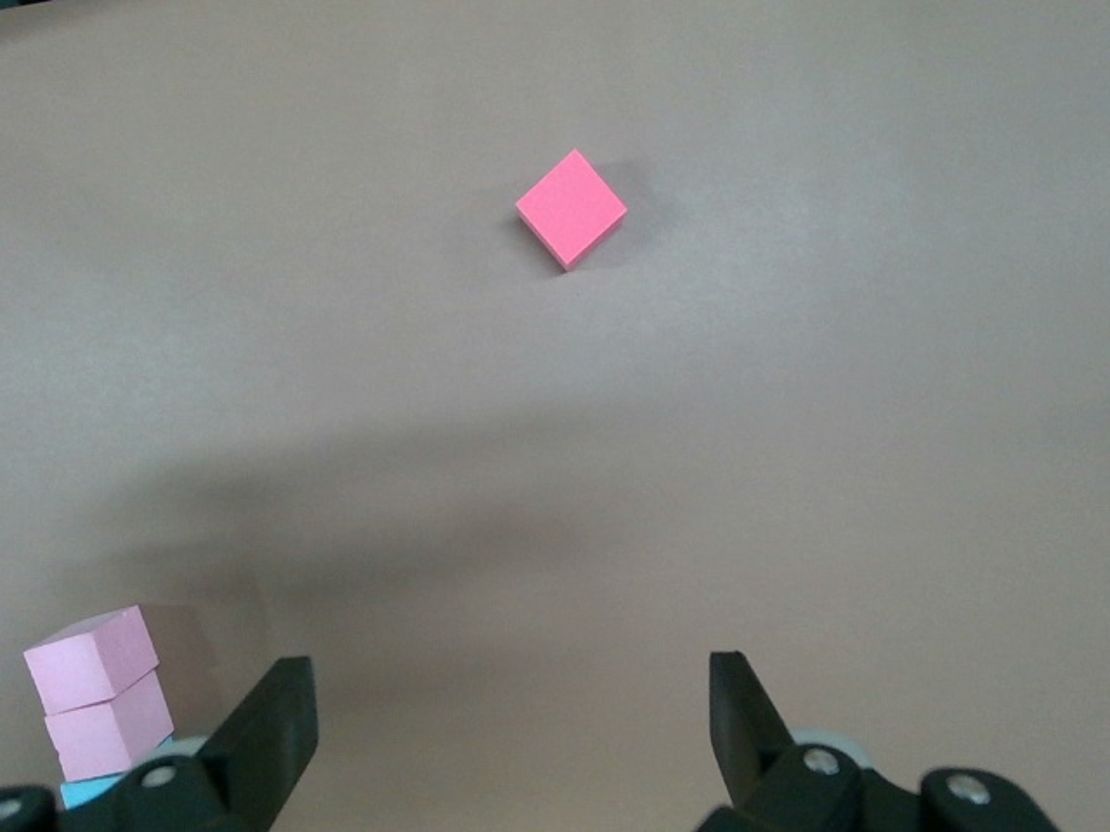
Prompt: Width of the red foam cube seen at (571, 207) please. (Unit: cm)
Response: I'd put it at 6.2 cm.

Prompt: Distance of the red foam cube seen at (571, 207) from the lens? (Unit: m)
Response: Close to 0.487 m.

